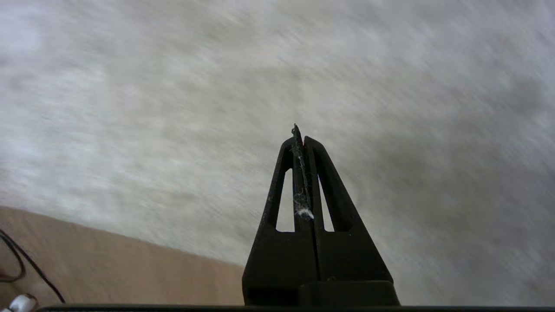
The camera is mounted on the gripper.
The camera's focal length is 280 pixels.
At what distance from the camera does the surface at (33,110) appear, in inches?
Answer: 14.9 inches.
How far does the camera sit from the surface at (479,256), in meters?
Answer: 0.285 meters.
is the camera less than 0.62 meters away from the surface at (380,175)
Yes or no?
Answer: Yes.
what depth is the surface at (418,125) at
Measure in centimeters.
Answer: 24.4 centimeters.
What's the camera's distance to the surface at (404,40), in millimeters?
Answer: 217 millimeters.
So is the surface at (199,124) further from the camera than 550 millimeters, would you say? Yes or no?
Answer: No.
